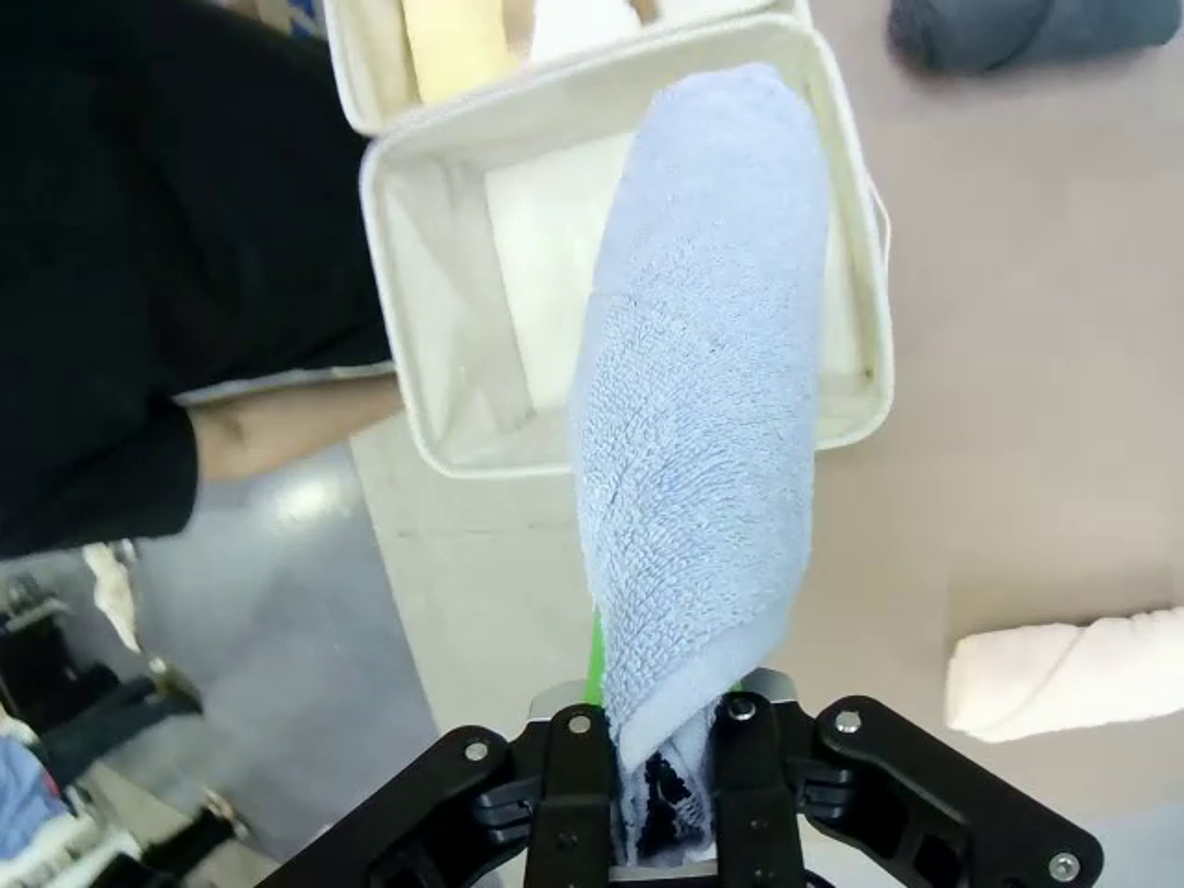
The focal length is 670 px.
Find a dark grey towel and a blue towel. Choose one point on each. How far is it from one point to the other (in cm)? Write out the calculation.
Dark grey towel: pixel (951, 36), depth ≈ 29.3 cm
Blue towel: pixel (696, 378), depth ≈ 12.5 cm
Difference in the image plane ≈ 29.5 cm
Depth difference = 29.3 - 12.5 = 16.8 cm
Straight-line distance = sqrt(difference in the image plane^2 + depth difference^2) = sqrt(29.5^2 + 16.8^2) = 33.9 cm
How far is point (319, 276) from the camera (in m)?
0.475
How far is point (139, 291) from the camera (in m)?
0.354
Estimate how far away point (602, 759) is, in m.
0.096
